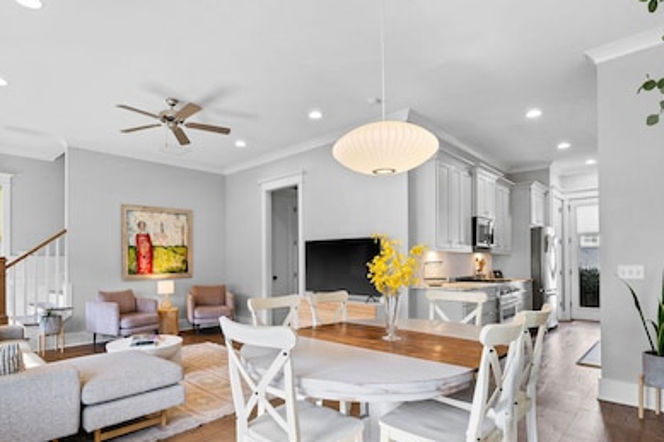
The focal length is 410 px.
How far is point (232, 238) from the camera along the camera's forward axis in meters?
7.17

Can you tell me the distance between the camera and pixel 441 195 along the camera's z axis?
17.3 ft

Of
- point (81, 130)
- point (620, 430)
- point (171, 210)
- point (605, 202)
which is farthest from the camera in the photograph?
point (171, 210)

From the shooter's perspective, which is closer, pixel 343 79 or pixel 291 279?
pixel 343 79

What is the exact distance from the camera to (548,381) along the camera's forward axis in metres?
4.03

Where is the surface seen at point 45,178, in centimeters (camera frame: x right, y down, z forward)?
(-452, -65, 616)

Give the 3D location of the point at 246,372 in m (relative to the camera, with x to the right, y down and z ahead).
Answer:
(-0.39, 0.68, 1.75)

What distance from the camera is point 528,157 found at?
23.2ft

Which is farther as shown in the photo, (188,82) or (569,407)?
(188,82)

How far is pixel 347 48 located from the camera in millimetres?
3405

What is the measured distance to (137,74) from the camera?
368cm

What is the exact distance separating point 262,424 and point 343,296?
1541 mm

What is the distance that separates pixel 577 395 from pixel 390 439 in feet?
8.46

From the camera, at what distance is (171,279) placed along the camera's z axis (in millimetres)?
6503

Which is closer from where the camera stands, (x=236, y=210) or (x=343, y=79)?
(x=343, y=79)

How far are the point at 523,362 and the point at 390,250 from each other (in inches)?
33.3

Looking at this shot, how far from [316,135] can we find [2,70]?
3.42 meters

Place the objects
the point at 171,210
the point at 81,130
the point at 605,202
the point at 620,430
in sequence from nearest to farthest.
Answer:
the point at 620,430
the point at 605,202
the point at 81,130
the point at 171,210

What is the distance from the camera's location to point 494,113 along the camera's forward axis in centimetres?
499

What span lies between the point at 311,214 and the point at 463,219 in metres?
2.09

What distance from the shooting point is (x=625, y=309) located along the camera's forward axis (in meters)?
3.42

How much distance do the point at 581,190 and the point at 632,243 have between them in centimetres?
566

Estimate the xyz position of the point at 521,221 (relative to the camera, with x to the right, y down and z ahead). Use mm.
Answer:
(3245, 55, 7526)
